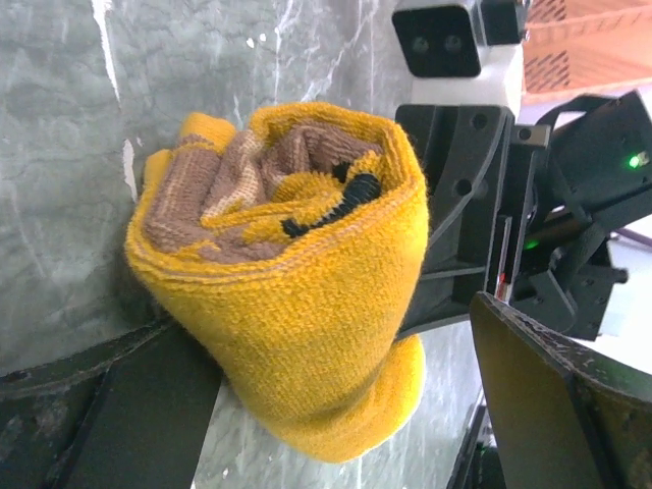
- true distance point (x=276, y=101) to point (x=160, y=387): 5.5 in.
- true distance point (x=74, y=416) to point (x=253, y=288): 1.4 in.
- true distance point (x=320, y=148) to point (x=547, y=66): 24.9 in.
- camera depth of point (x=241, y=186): 4.6 in.
